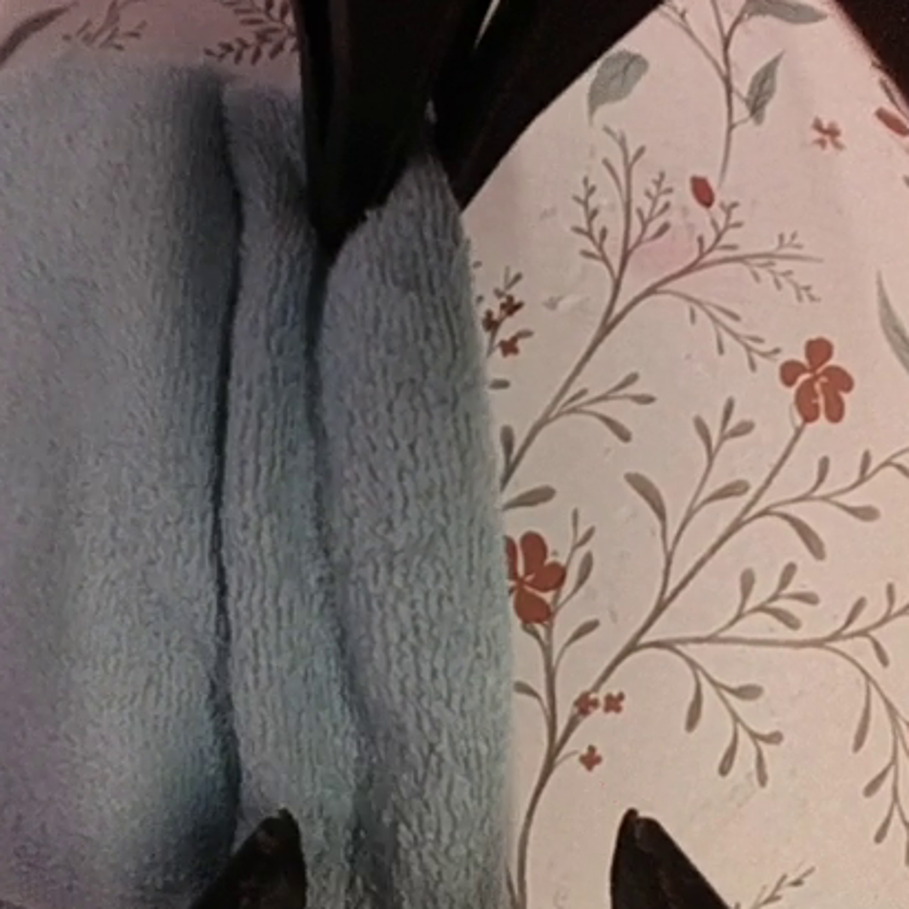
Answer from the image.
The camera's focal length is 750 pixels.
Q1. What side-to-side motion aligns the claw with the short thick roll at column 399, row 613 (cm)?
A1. left: 0.8cm

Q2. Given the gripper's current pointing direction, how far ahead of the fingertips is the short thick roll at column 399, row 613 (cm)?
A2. about 1.6cm

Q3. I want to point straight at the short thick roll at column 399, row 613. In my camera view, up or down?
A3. up

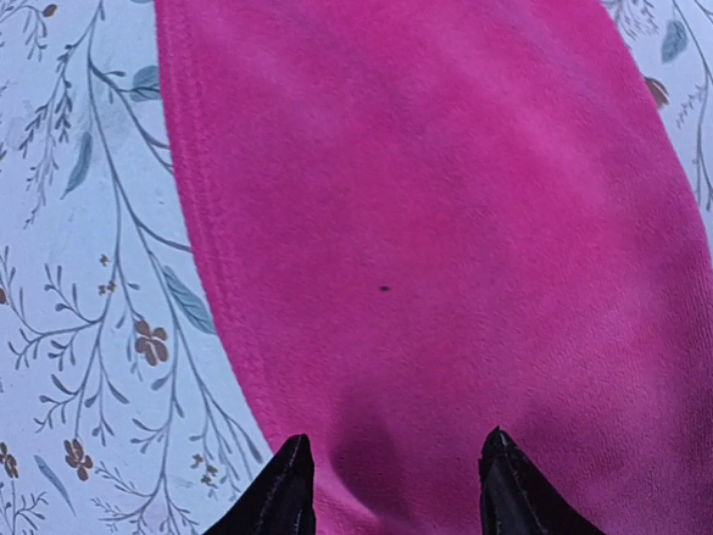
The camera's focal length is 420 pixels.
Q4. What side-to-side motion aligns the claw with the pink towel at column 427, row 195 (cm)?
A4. right: 0.9cm

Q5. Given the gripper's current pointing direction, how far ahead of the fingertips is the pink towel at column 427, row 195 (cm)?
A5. about 4.6cm

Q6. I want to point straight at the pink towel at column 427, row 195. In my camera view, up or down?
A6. up

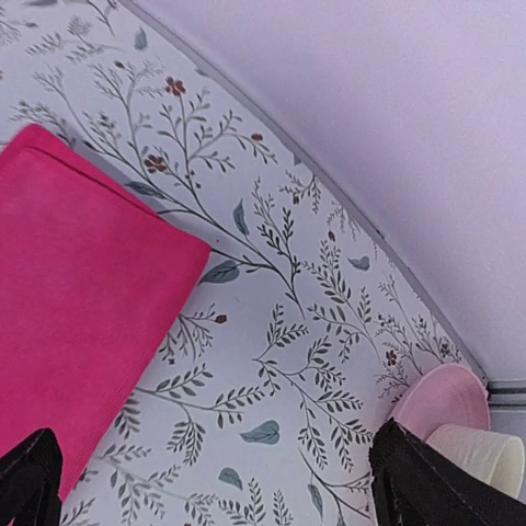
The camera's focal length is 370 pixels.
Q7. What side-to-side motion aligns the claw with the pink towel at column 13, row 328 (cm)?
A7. left: 11.5cm

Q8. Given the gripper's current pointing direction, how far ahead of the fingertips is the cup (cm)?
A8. about 7.4cm

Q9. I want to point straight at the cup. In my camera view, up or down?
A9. down

